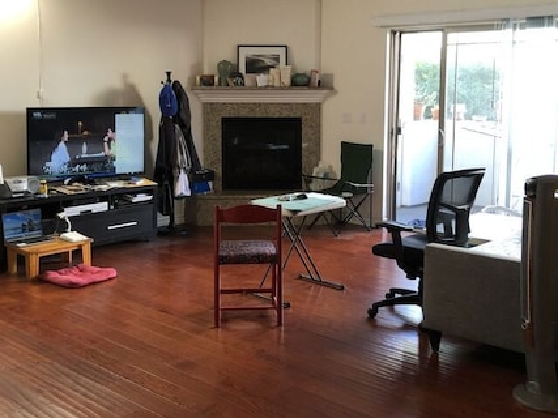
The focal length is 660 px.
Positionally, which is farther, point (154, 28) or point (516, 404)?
point (154, 28)

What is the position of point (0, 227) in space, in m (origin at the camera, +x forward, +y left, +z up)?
(5.32, 2.22, -0.15)

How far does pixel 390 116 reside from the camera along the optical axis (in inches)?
280

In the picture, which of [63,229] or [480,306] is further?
[63,229]

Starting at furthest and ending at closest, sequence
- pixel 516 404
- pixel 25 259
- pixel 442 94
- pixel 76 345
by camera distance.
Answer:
pixel 442 94 > pixel 25 259 > pixel 76 345 > pixel 516 404

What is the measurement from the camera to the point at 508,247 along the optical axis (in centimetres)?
396

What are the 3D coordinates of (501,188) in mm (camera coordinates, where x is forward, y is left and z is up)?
(6254, -2092, 193)

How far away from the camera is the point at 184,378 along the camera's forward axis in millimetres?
3460

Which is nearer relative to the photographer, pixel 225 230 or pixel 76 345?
pixel 76 345

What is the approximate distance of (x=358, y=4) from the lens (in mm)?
7013

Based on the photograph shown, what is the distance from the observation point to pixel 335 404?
3172 millimetres

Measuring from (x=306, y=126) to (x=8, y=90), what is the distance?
3144 millimetres

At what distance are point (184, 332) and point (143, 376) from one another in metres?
0.64

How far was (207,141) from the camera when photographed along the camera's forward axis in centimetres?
731

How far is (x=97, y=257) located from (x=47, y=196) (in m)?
0.71

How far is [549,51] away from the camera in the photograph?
5.80 metres

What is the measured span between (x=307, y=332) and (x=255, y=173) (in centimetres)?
353

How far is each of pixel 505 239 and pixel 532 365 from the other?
4.00 feet

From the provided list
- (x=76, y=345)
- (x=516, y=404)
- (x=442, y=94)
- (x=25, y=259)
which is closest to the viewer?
(x=516, y=404)

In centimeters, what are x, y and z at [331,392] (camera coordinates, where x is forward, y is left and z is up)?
(330, -26, -89)

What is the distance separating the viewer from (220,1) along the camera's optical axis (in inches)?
281

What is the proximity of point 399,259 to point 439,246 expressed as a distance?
2.09 ft

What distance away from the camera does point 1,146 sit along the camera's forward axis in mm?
5786
